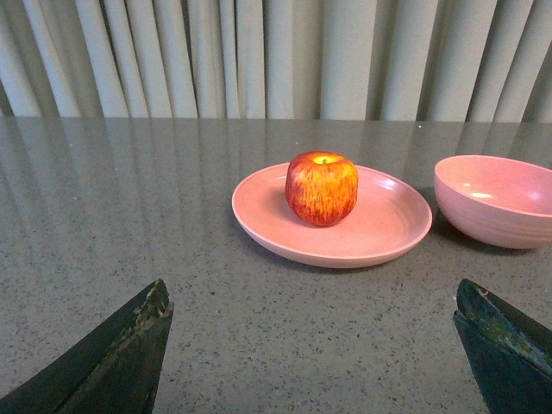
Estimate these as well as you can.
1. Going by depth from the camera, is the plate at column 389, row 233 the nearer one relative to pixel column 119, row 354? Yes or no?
No
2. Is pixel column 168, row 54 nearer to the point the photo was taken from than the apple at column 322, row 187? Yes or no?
No
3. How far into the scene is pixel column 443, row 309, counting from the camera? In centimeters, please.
25.2 cm
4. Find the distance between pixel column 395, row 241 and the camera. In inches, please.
12.4 in
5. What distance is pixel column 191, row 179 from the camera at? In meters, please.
0.448 m
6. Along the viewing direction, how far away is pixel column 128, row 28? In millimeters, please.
629 mm
